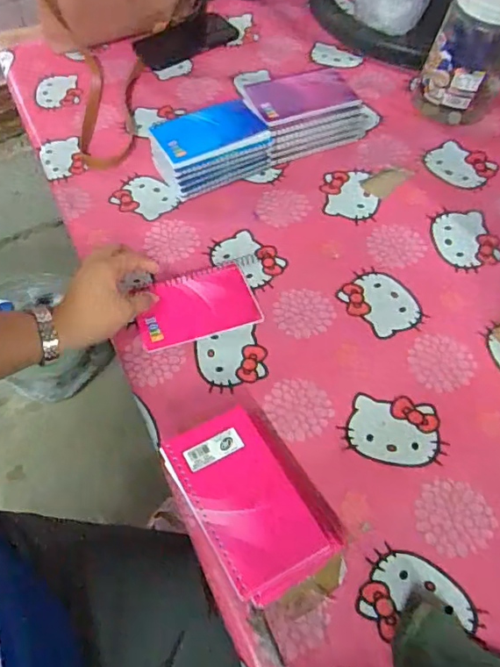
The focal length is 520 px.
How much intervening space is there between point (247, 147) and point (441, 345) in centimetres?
31.8

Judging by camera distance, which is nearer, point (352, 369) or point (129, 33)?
point (352, 369)

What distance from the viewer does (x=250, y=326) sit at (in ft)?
1.880

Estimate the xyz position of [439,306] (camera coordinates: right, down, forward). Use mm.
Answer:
(194, -32, 615)

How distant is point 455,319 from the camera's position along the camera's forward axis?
0.608 meters

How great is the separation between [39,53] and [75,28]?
78 millimetres

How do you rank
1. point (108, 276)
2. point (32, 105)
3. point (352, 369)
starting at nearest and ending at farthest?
point (108, 276) → point (352, 369) → point (32, 105)

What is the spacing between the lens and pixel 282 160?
698 millimetres

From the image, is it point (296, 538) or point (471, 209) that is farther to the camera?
point (471, 209)

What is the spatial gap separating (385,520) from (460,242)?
1.120ft

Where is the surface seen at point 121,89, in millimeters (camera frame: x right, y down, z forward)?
(-201, -374, 757)

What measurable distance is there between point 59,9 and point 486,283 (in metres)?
0.694

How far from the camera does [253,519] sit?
0.426 m

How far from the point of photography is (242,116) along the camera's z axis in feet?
2.149

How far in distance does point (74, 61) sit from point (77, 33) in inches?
1.61

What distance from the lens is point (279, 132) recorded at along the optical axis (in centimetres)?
66.6

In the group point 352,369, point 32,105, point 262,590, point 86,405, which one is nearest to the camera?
point 262,590

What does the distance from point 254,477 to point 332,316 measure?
0.722 ft

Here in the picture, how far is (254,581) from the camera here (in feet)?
1.344

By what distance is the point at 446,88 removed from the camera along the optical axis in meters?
0.724

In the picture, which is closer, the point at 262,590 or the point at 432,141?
the point at 262,590

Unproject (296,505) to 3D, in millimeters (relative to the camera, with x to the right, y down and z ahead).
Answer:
(31, 136, 436)

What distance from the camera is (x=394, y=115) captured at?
77.2 cm
